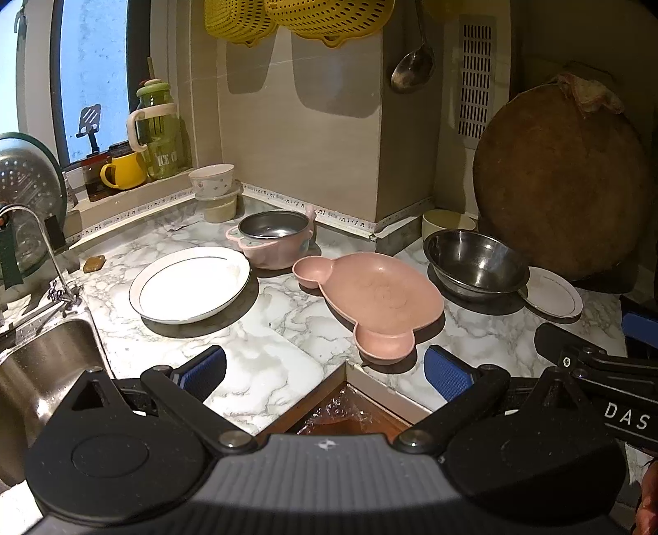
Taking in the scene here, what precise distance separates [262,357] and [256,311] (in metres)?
0.093

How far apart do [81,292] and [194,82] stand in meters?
0.543

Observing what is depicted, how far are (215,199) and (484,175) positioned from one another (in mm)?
578

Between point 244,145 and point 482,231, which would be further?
point 244,145

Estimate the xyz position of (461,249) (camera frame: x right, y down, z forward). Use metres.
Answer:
(0.246, -0.043, 0.533)

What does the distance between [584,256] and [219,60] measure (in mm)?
919

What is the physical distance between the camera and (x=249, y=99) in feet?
1.946

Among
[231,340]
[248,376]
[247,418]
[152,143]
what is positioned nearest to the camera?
[247,418]

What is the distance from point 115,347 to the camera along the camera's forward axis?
1.209 feet

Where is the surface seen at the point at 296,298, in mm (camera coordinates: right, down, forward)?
(-47, 40, 479)

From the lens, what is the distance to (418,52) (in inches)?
14.38

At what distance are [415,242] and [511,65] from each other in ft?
1.450

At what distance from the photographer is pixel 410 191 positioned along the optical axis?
581 mm

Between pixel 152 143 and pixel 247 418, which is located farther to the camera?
pixel 152 143

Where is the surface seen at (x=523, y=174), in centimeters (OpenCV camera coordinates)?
(35.1, -17.6, 45.3)

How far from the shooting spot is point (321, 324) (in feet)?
1.413

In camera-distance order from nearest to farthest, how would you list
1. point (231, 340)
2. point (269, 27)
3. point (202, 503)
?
point (202, 503) < point (231, 340) < point (269, 27)

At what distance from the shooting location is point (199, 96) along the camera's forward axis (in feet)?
2.057

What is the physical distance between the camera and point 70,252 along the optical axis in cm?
51.4

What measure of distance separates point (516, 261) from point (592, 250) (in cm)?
18.2

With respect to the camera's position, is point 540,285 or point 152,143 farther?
point 152,143

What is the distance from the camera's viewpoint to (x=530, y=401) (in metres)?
0.070

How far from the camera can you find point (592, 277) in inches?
17.86
